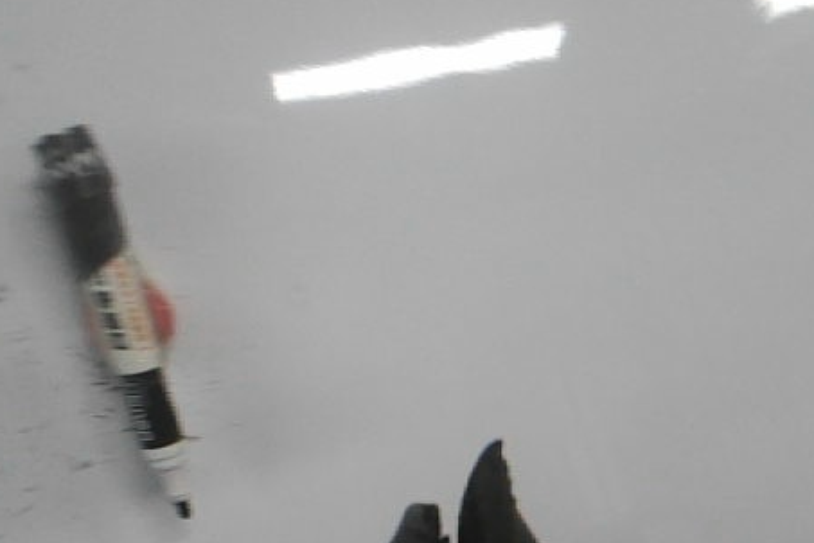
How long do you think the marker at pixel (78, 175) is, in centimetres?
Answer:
14.0 centimetres.
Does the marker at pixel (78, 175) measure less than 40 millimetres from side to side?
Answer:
Yep.
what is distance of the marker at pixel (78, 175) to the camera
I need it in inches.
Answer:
11.0 inches.
